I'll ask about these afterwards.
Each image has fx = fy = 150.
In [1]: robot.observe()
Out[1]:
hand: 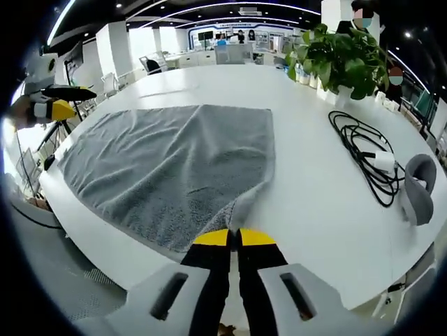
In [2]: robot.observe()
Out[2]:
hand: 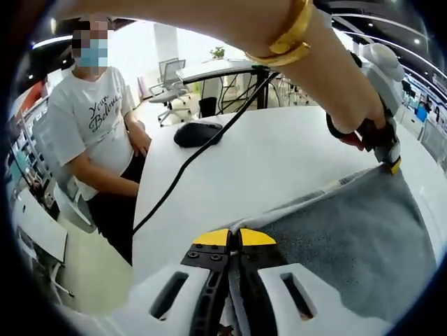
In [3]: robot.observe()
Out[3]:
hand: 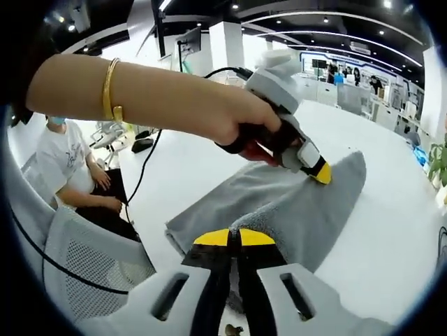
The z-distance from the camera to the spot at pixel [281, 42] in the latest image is 472.4cm.
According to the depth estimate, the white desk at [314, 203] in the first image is 16.8cm from the camera.
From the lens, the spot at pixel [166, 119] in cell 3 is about 12.2cm away.
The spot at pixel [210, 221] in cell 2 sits 16.3cm from the camera.
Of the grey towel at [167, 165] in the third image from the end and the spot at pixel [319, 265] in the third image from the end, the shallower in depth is the spot at pixel [319, 265] in the third image from the end.
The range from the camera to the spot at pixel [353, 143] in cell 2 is 15.1cm.
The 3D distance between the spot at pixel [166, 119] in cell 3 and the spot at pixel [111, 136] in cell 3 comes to 246.3cm.
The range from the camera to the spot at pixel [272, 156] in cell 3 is 19.4cm.
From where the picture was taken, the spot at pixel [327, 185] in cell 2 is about 18.2cm away.
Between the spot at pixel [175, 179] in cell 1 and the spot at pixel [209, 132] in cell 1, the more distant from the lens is the spot at pixel [209, 132] in cell 1.
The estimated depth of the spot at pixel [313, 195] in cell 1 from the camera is 17.7cm.
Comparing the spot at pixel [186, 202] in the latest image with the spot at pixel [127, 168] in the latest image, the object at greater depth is the spot at pixel [127, 168] in the latest image.
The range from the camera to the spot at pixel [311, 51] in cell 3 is 448.4cm.
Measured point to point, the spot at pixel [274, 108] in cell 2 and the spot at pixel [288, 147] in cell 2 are 19.1cm apart.
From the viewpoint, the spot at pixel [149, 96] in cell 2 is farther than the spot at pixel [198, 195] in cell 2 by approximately 336.8cm.
